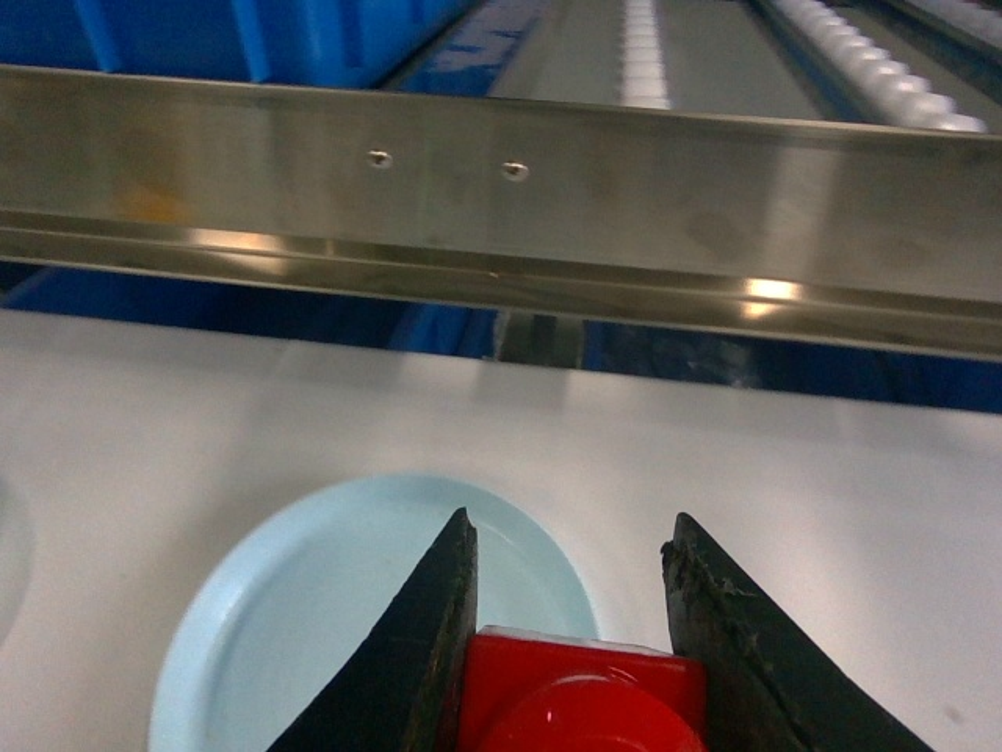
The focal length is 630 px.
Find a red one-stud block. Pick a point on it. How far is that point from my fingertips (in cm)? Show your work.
Where the fingertips would meet: at (568, 528), depth ≈ 10.1 cm
Red one-stud block: at (540, 693), depth ≈ 7.1 cm
Forward = object depth - fingertip depth = 7.1 - 10.1 = -3.0 cm
Right of the fingertips ≈ -0.6 cm
Down from the fingertips ≈ 1.2 cm
Distance = √(forward² + right² + down²) = √((-3.0)² + (-0.6)² + 1.2²) = 3.3 cm
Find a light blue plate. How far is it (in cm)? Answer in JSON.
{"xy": [293, 599], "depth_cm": 29.1}
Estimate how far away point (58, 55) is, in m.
0.254
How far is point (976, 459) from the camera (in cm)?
34.9
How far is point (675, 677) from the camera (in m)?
0.078
